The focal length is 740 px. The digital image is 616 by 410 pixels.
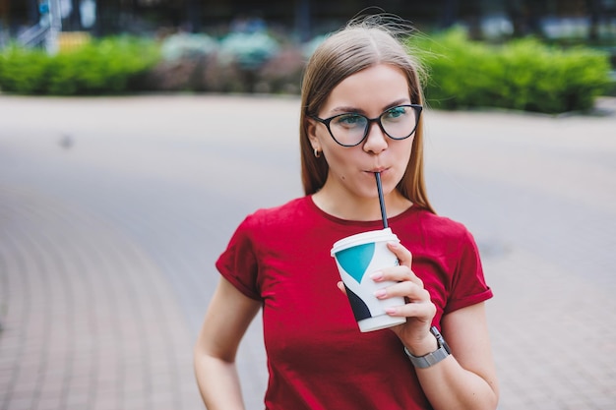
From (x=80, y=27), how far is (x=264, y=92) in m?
11.1

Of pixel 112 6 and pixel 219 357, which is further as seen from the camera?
pixel 112 6

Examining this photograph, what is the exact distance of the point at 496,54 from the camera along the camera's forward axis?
1566 cm

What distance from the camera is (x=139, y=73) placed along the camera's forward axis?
21.3 metres

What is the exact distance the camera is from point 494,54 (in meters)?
15.7

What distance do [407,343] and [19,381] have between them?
3.56m

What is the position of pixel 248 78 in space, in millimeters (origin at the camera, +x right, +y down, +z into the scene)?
(-1624, -3462, 20266)

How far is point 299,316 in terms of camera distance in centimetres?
163

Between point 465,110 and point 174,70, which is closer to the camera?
point 465,110

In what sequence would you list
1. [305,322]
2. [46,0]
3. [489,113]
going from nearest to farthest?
1. [305,322]
2. [489,113]
3. [46,0]

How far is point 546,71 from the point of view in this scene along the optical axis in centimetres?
1467

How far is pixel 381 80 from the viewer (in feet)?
5.27

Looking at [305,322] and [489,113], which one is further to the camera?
[489,113]

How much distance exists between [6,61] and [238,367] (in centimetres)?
1914

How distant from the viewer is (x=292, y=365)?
5.36 ft

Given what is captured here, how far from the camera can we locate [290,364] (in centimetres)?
164

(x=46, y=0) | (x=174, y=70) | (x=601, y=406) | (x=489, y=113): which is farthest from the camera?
(x=46, y=0)

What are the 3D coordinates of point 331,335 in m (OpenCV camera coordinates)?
(0.05, 0.28, 1.60)

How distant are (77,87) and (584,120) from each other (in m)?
13.6

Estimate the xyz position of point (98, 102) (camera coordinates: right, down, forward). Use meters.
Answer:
(-5.53, -2.71, 19.66)

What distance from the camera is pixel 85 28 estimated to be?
28.2 meters

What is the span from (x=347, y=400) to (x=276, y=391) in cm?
19

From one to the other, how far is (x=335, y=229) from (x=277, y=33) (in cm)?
2332
